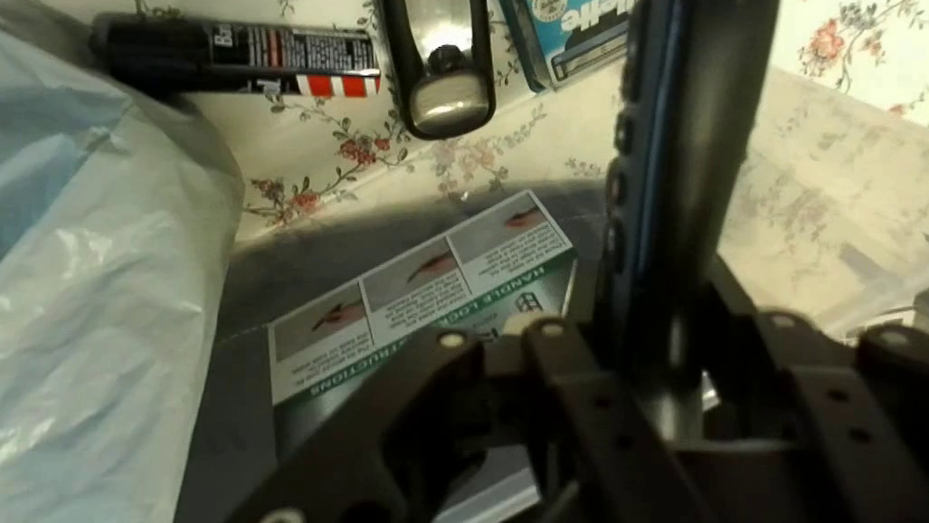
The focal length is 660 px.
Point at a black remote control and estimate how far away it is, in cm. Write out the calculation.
Location: (704, 14)
Endpoints: (617, 124), (746, 142)
Size in the image = √((746 − 617)² + (142 − 124)²) = 130 px
Physical size ≈ 2.7 cm
Depth = focal length × physical size / size in the image = 660 × 2.7 / 130 = 13.7 cm
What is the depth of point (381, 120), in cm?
41.6
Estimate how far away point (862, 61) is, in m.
0.509
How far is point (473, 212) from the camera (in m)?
0.486
